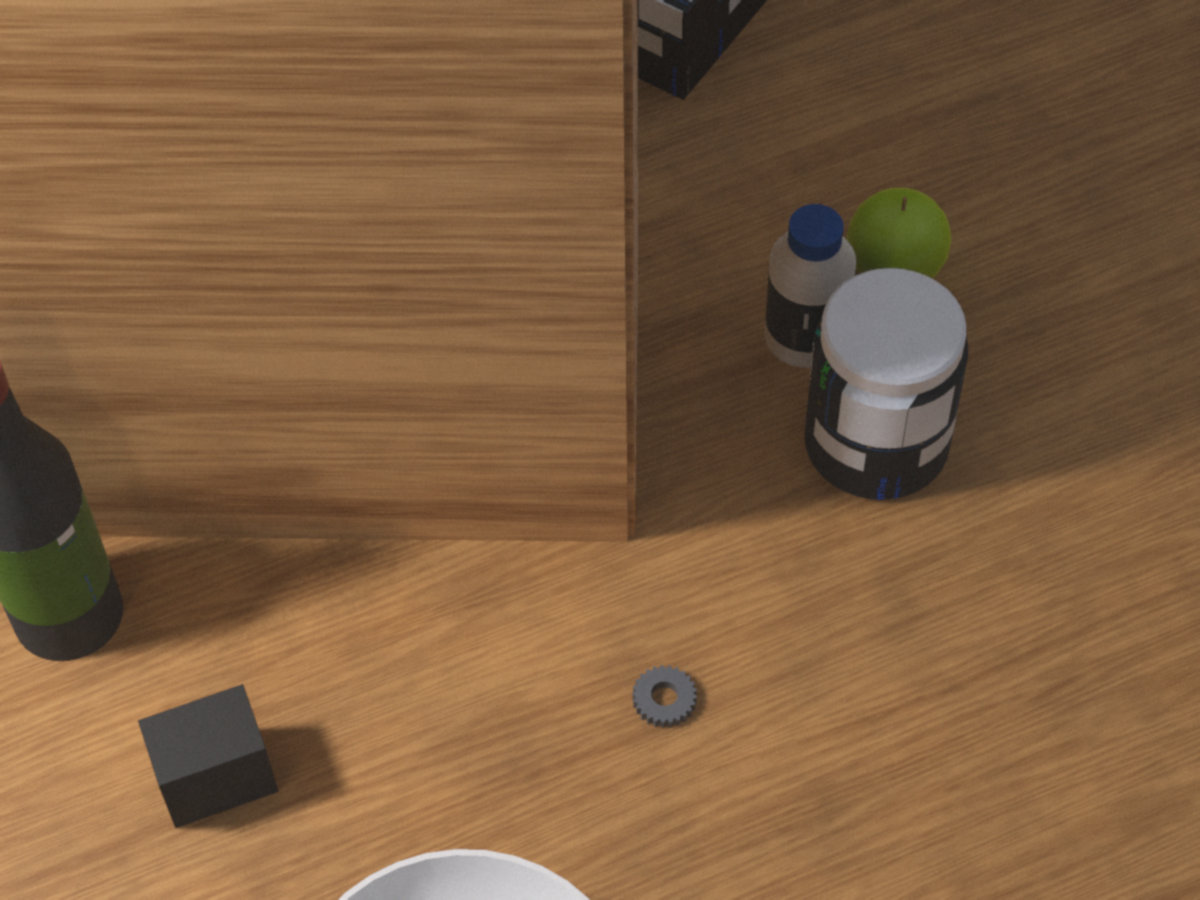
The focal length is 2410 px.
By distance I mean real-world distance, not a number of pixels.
### The spot at (453, 436) to the spot at (198, 494), how far? Reply in plain English.
I'd say 0.15 m.

### From the viewpoint of this shot, is the gear located at (660, 711) under 0.6 m away? Write 1 for yes and 0 for no.
0

### What's the camera depth reading for the bottle located at (804, 280)? Reply in plain English.
About 1.33 m from the camera.

### From where this photo was taken, how far away is the jar located at (885, 383)? Reply in plain English.
Estimated at 1.24 m.

### How far is the spot at (1006, 55) from where the picture was taken? Reply in plain English.
1.52 m, roughly.

### The block located at (208, 756): less than 0.5 m from camera? Write 1 for yes and 0 for no.
0

### From where this photo was taken, how far away is the spot at (105, 561)? Reply in plain English.
About 1.26 m.

